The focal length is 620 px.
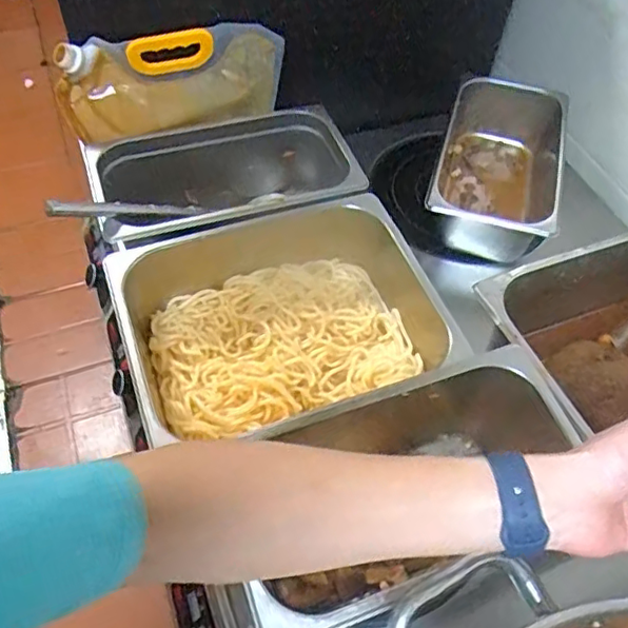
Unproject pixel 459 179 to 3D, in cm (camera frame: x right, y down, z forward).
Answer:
(22.9, -21.1, 97.5)

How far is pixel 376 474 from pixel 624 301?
580 mm

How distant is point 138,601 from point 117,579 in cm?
122.3

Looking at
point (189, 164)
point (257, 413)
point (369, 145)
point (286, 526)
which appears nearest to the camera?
point (286, 526)

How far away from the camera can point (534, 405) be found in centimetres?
65.5

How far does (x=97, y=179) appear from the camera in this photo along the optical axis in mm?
823

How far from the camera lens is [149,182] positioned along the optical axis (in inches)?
33.40

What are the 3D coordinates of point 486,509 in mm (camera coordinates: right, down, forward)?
(100, 113, 361)

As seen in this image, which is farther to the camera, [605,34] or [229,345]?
[605,34]

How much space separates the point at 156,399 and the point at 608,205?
75.6 centimetres

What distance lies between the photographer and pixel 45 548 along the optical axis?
0.294 meters

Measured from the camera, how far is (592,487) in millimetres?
359

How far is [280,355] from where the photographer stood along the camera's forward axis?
2.282ft

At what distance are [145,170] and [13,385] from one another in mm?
1197

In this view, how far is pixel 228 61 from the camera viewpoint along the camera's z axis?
77.7cm

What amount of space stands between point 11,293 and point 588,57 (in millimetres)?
1799

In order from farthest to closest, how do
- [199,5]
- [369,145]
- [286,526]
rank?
[369,145] → [199,5] → [286,526]

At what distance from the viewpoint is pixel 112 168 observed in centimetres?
79.9

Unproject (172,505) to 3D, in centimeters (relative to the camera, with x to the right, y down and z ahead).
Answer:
(-8.1, 10.9, 35.6)

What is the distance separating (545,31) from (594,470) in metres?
0.853

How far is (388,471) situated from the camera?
0.370m

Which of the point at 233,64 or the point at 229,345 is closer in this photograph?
the point at 229,345

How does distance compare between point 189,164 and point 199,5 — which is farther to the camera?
point 189,164
